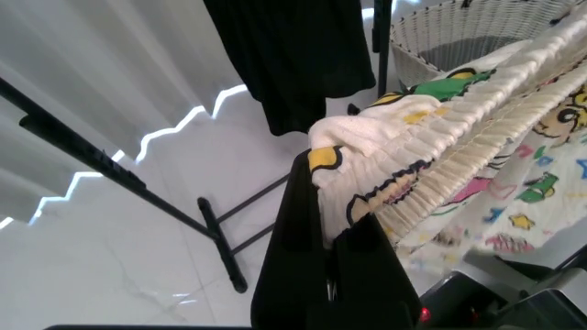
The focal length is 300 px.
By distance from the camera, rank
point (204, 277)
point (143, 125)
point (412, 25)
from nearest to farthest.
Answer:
point (412, 25), point (204, 277), point (143, 125)

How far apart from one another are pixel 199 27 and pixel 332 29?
72.8 centimetres

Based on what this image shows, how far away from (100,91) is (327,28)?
912 millimetres

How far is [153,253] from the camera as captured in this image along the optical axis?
1119 mm

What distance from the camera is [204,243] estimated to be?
109.7 centimetres

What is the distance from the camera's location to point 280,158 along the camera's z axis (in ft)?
3.96

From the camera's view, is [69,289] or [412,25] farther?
[69,289]

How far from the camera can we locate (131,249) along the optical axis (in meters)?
1.15

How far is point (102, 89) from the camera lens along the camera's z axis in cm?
105.4

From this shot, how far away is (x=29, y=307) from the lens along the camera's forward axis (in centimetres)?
111.3

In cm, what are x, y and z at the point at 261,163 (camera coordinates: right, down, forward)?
(-11.1, -1.1, 121.1)

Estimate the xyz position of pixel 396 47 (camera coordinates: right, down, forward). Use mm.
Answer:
(281, -313, 777)

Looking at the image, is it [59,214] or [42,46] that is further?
[59,214]

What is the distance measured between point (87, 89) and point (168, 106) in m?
0.29

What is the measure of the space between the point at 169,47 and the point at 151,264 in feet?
2.61

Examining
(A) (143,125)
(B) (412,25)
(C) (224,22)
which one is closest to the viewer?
(C) (224,22)

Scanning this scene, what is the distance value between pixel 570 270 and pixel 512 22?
2.269 ft

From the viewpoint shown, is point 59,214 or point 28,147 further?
point 59,214

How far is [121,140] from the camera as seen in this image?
1221mm

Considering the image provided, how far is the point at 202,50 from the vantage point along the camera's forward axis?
114.2 cm

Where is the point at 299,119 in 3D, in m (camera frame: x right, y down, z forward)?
(0.025, -0.115, 0.733)

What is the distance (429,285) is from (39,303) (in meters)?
1.35

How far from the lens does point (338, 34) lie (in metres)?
0.53
